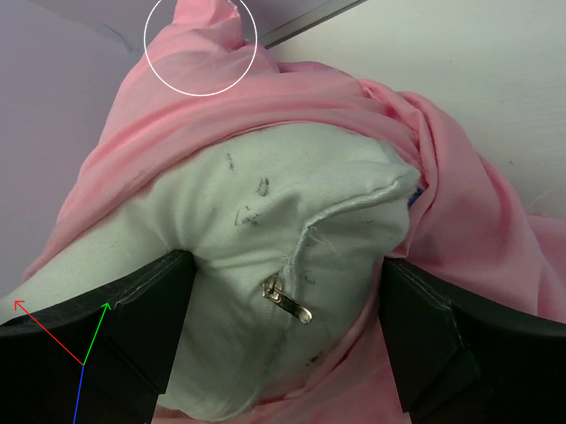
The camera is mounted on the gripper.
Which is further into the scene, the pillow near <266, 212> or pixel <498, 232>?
pixel <498, 232>
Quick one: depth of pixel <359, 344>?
126 mm
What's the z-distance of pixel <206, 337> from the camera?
127 mm
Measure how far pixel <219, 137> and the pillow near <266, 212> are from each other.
34 mm
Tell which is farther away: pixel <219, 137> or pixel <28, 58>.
pixel <28, 58>
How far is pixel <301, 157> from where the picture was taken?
112 mm
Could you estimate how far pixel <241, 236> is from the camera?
114 mm
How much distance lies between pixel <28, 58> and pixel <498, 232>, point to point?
717 mm
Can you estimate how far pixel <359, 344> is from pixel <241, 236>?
60 mm
